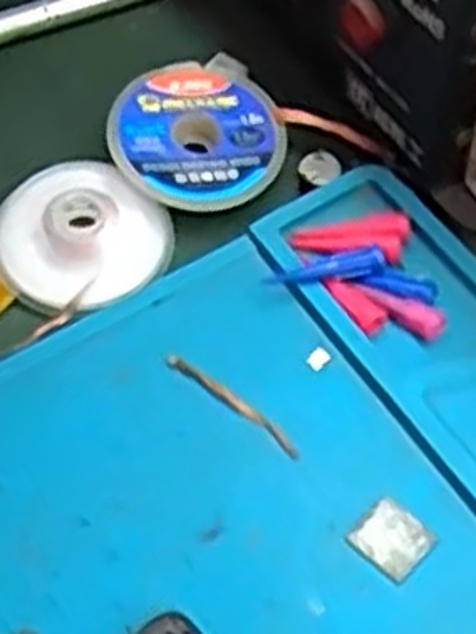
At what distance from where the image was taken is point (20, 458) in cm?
25.9

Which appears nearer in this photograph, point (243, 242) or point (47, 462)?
point (47, 462)

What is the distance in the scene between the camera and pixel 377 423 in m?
0.26

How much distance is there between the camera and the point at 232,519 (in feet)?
0.82

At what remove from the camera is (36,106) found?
327 millimetres

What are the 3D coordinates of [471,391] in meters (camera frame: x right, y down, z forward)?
(0.052, 0.017, 0.261)

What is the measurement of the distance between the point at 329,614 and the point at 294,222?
0.10m

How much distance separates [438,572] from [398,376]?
0.05m

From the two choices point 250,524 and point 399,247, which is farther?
point 399,247

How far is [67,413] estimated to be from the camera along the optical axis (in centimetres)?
26.6

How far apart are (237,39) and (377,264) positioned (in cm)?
8.8

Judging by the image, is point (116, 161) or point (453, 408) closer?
point (453, 408)

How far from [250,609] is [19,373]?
3.08 inches

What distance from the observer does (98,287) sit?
285 mm

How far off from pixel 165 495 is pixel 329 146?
0.10 metres

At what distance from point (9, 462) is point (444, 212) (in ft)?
0.39

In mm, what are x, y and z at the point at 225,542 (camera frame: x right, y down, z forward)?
(-3, 47, 248)

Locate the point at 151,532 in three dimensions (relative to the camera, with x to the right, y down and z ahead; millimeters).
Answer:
(-18, 46, 249)

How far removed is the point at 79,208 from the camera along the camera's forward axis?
0.945ft

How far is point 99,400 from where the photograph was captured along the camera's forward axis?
26.8cm

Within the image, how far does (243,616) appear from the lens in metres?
0.24
